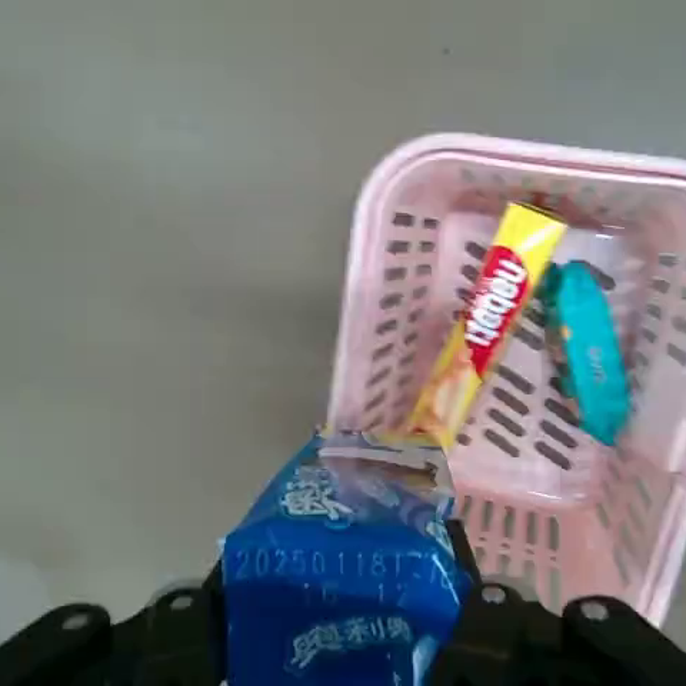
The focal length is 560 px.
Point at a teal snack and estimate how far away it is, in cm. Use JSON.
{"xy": [588, 349], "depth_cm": 38.1}
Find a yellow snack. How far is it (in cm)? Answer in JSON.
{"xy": [483, 339], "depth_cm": 34.7}
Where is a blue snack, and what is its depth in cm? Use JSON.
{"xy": [345, 565], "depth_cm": 11.8}
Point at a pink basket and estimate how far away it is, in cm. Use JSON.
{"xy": [400, 245], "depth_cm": 33.3}
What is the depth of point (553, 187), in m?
0.316
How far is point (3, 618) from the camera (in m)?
0.650
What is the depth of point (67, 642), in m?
0.096
